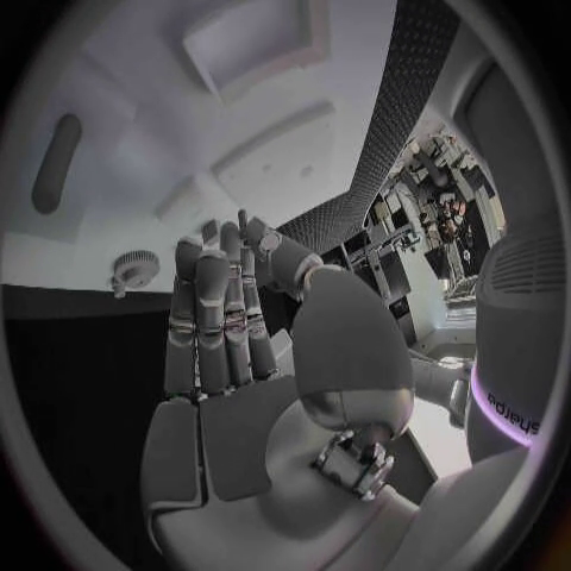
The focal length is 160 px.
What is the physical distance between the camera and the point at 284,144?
0.397 ft

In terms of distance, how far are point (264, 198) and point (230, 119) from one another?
99 millimetres

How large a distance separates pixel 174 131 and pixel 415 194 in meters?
2.73

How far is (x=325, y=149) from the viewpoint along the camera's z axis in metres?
0.14

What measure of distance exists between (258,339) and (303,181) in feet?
0.52

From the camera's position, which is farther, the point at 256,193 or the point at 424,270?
the point at 424,270

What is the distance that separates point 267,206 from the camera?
200 millimetres

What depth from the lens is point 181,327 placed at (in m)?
0.08

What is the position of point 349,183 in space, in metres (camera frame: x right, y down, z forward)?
(0.115, -0.135, 0.233)

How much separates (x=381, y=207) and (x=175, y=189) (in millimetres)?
1631

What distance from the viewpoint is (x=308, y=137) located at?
122 mm

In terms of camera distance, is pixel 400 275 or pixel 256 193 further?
pixel 400 275

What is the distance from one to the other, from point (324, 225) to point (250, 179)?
270 millimetres

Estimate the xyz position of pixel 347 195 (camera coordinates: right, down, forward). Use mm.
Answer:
(130, -137, 275)

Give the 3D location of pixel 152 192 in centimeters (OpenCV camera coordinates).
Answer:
(-10.6, -6.1, 9.8)

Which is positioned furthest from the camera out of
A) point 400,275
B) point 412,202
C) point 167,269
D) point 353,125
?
point 412,202

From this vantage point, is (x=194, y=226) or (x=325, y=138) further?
(x=194, y=226)

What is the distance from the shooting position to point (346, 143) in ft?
0.47

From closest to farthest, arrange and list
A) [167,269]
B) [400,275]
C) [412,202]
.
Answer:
[167,269] < [400,275] < [412,202]

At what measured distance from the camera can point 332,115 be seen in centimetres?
10.7

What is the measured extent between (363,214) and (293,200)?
31.7 cm

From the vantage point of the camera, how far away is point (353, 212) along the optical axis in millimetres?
373

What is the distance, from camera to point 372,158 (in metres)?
0.19
